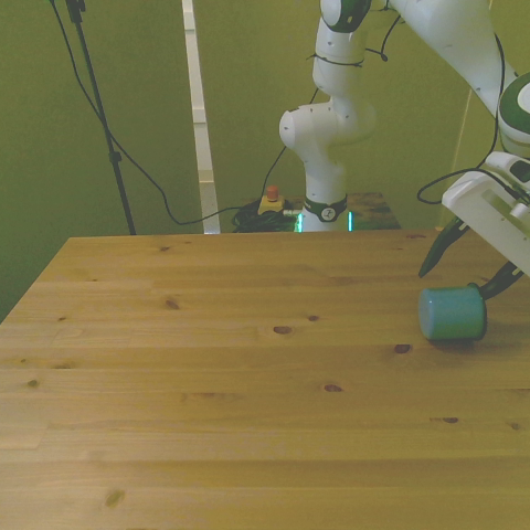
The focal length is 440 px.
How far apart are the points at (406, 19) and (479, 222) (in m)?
0.364
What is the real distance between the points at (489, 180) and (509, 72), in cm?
24.5
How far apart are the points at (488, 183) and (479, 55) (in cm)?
26.0
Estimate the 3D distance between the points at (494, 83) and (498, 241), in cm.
28.3
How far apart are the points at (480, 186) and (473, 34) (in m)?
0.268
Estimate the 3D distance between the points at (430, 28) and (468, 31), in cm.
5.9
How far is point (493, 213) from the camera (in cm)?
60.4
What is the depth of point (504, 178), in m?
0.579
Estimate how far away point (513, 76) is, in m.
0.700
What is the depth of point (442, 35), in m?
0.679
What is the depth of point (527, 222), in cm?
60.5
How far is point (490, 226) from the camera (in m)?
0.610
